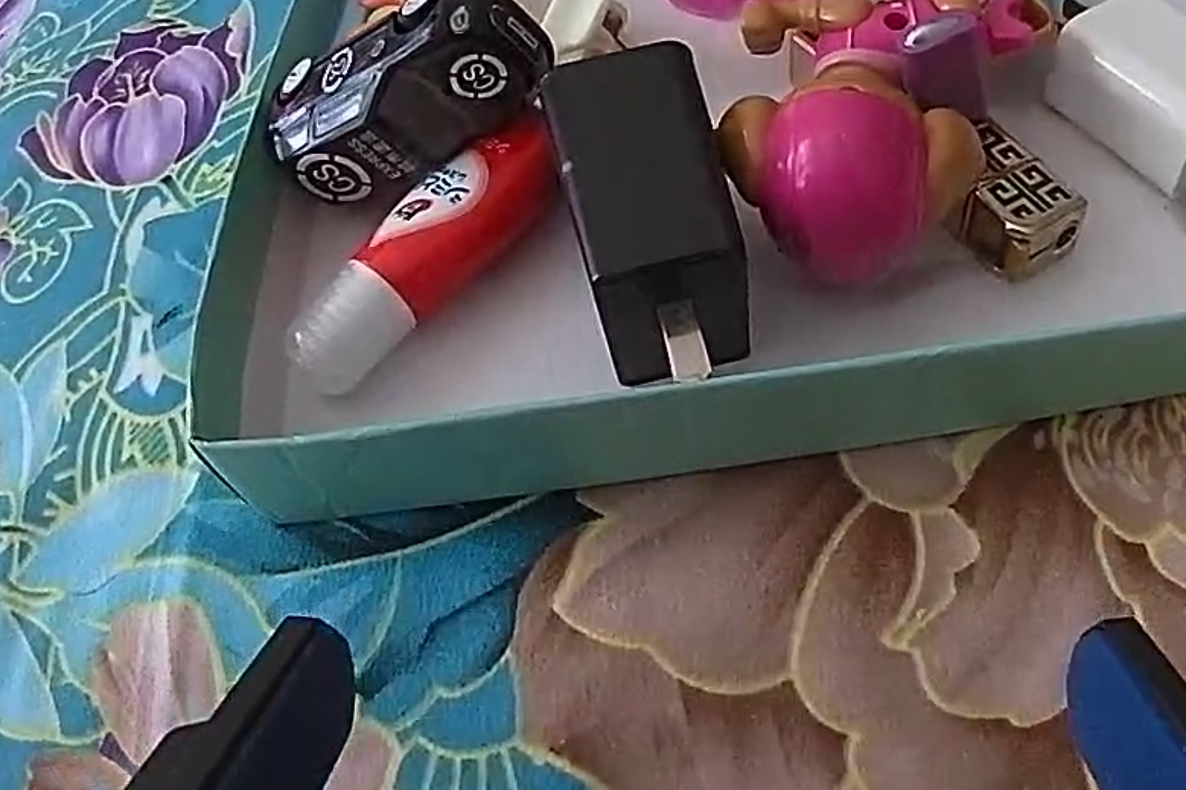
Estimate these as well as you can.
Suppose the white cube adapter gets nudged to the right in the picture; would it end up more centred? no
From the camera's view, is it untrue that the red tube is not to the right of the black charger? no
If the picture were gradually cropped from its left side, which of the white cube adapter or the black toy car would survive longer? the white cube adapter
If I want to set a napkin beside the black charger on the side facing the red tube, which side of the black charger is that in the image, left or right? left
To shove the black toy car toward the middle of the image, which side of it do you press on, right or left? left
